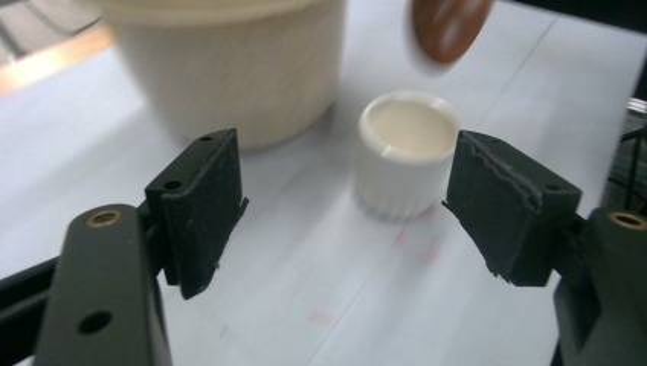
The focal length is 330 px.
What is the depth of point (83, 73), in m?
0.36
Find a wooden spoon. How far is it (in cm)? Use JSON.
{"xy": [447, 19], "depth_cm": 19.6}
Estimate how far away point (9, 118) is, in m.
0.31
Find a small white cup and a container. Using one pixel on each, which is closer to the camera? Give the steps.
Small white cup: at (409, 125), depth: about 23.2 cm
Container: at (232, 60), depth: about 19.4 cm
Comparison: 19.4 < 23.2
Closer to the camera: container
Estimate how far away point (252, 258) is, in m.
0.23
